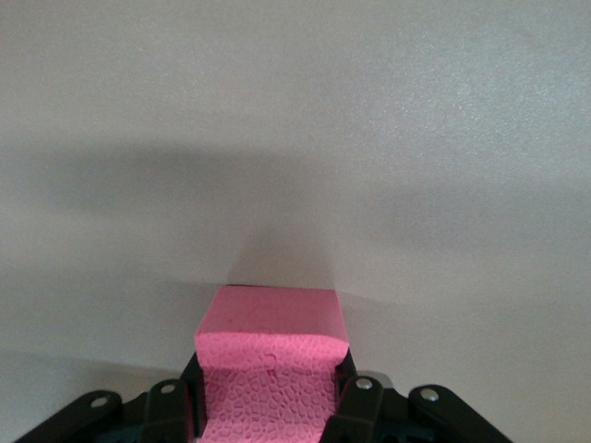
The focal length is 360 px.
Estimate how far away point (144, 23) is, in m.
0.159
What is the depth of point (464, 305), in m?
0.181
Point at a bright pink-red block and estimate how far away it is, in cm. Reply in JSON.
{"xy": [271, 345], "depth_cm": 12.7}
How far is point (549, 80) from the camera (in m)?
0.155
